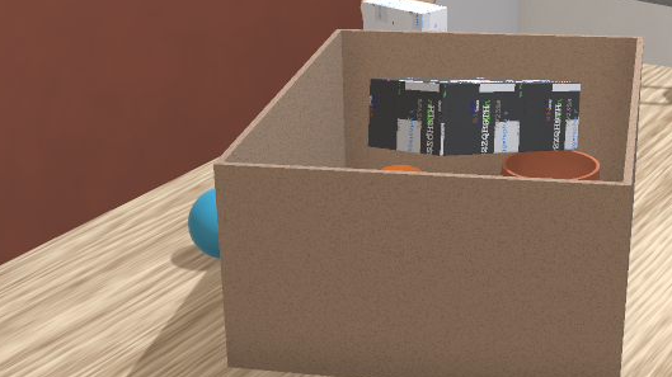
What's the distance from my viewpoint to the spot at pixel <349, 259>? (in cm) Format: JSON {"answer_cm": 97.3}
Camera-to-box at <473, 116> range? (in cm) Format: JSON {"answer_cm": 110.1}
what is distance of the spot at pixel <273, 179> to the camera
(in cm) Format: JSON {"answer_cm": 96.4}
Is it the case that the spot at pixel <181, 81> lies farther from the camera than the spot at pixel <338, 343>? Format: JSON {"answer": true}
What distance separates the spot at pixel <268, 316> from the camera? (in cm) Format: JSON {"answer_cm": 100.7}
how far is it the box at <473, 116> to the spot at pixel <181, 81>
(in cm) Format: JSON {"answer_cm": 54.7}
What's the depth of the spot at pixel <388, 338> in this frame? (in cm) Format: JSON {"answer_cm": 99.0}
